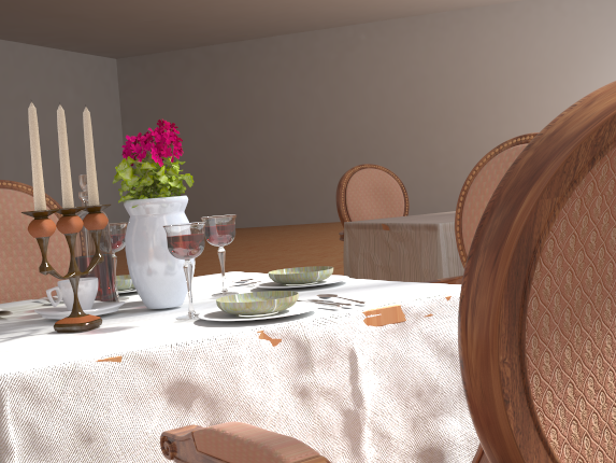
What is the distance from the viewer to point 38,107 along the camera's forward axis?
18662mm

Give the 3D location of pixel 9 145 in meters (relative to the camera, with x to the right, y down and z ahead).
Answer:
(-5.62, -1.61, 17.78)

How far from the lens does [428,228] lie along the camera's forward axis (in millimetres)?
3493

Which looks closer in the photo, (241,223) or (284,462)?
(284,462)

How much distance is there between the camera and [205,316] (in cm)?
134

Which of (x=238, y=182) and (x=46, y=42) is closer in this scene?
(x=46, y=42)

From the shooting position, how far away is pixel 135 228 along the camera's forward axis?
1.48 m

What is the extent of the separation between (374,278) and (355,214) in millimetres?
808

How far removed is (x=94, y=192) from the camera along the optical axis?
1.41 meters

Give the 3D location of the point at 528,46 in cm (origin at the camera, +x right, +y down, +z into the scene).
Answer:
(421, -353, 1817)

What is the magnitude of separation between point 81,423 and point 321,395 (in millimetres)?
342

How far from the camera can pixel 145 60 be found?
21151mm

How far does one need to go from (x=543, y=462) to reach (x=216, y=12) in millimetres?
16615

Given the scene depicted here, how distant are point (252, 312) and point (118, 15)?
1582 centimetres

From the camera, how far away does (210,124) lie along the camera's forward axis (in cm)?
2070

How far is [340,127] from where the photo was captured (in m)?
19.6

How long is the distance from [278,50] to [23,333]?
1903 cm

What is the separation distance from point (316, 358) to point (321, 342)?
0.02m

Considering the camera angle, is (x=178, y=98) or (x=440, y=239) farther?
(x=178, y=98)

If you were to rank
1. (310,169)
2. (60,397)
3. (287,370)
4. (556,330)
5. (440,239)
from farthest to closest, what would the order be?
(310,169) > (440,239) > (287,370) > (60,397) > (556,330)

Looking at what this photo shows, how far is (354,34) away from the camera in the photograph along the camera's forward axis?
19.4 m

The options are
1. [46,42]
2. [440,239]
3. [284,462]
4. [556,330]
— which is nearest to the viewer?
[556,330]

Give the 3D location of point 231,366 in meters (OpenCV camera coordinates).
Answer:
(-0.10, 0.17, 1.21)
